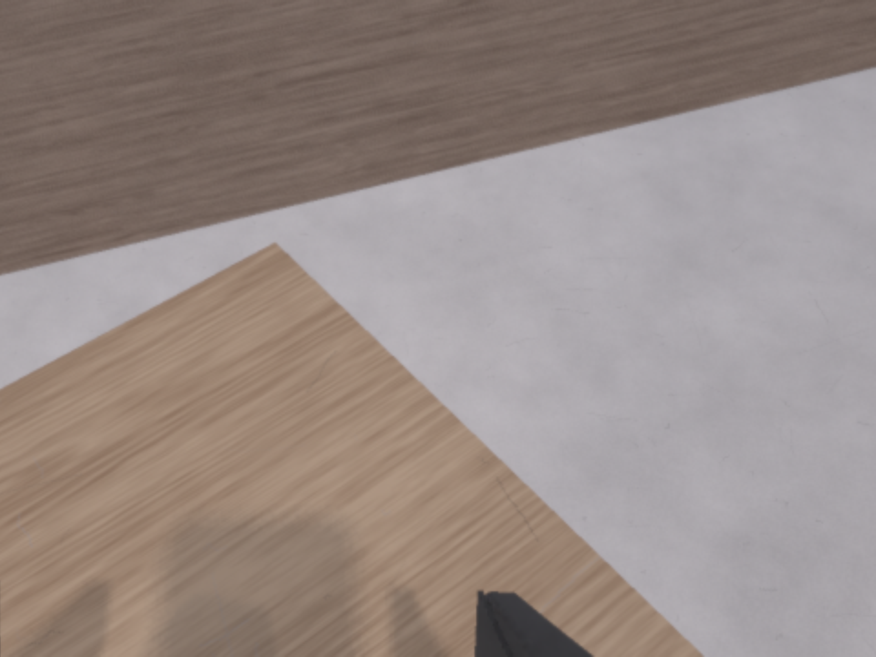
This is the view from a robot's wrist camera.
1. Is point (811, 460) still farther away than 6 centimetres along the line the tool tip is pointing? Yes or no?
yes
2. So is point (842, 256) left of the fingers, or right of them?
right
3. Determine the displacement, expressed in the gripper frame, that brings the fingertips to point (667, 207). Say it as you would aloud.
right: sixteen centimetres, up: eight centimetres, forward: twenty-five centimetres
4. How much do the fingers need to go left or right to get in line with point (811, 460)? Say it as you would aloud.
right: eighteen centimetres
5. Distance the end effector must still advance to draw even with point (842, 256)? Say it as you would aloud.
twenty-two centimetres
